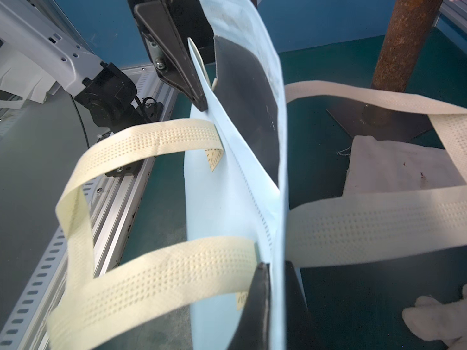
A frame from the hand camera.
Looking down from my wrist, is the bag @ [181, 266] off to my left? yes
